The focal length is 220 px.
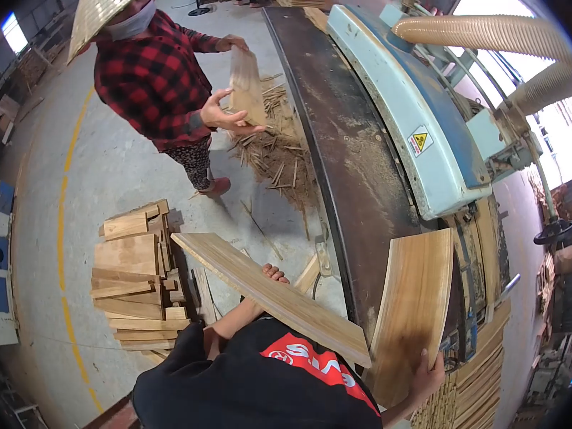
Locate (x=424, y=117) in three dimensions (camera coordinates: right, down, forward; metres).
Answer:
(0.427, -0.298, 0.527)

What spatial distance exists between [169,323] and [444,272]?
120.8cm

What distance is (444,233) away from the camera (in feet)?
1.479

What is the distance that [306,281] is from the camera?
1.380m

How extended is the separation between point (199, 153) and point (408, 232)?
876mm

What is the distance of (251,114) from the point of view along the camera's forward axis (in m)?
0.422

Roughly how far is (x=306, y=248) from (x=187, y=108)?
1.164 m

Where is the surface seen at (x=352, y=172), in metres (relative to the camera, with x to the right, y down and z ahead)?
(0.219, -0.138, 0.689)

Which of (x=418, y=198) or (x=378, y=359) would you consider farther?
(x=418, y=198)

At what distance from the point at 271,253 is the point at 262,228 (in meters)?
0.187

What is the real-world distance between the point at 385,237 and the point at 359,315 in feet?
0.837

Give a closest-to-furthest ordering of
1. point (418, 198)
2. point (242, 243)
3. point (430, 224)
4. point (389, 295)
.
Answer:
point (389, 295) < point (418, 198) < point (430, 224) < point (242, 243)

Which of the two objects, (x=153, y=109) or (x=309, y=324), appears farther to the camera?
(x=153, y=109)

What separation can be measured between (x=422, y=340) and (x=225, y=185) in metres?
1.478

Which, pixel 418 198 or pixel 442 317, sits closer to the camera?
pixel 442 317

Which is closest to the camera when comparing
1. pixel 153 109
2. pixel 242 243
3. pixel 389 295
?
pixel 153 109

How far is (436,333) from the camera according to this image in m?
0.365

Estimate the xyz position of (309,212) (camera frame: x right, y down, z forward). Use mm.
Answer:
(167, -15, 1568)

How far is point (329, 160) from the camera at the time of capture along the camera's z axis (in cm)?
69.3

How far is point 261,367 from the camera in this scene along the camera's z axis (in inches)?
8.40

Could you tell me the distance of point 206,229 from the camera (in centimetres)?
145.9

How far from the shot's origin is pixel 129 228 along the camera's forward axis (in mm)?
1075

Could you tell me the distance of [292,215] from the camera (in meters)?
1.550
